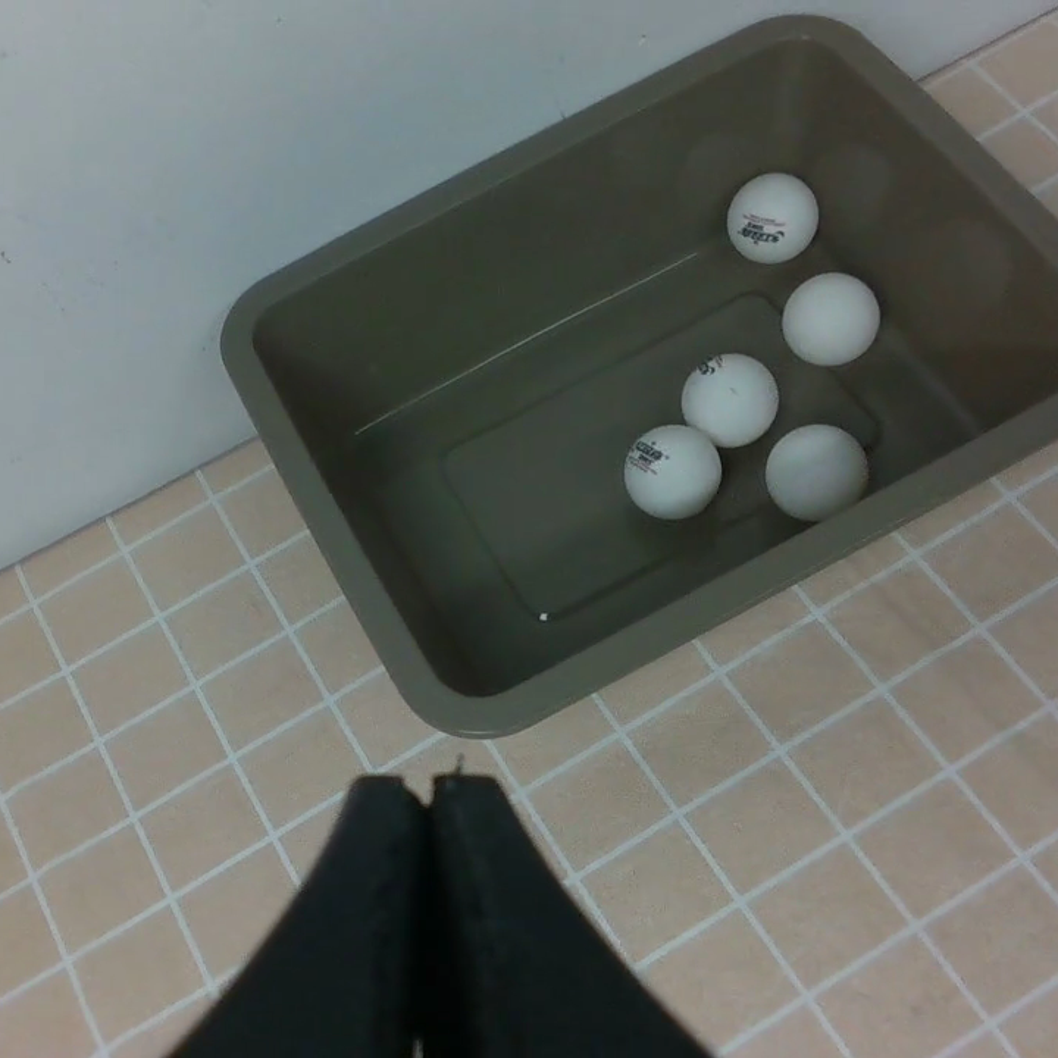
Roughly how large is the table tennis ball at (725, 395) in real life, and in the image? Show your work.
Actual size ≈ 3.9 cm
Endpoints: (697, 367), (763, 432)
Size in pixels = sqrt((763 - 697)^2 + (432 - 367)^2) = 93 px
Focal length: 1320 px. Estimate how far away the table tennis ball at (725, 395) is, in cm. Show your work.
Distance = focal length * actual size / size in pixels = 1320 * 3.9 / 93 = 55.4 cm
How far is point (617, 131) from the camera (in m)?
0.567
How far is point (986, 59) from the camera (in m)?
0.660
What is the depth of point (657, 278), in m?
0.633
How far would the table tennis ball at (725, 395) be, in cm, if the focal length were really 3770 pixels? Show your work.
Distance = focal length * actual size / size in pixels = 3770 * 3.9 / 93 = 158.1 cm
